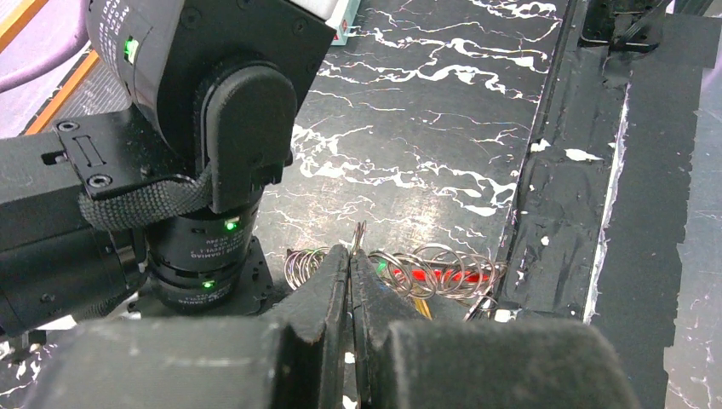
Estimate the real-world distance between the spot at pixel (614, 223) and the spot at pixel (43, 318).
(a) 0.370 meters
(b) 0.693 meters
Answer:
a
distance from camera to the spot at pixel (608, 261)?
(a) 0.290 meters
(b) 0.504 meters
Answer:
a
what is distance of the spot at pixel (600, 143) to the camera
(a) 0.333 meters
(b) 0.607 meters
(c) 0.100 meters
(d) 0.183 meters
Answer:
a
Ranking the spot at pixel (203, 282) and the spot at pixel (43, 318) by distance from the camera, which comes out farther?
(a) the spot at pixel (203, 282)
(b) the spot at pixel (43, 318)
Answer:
a
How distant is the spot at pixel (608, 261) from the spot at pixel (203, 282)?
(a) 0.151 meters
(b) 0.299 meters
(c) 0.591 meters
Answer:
b
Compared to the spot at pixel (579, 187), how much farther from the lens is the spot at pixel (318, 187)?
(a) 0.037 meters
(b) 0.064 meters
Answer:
b
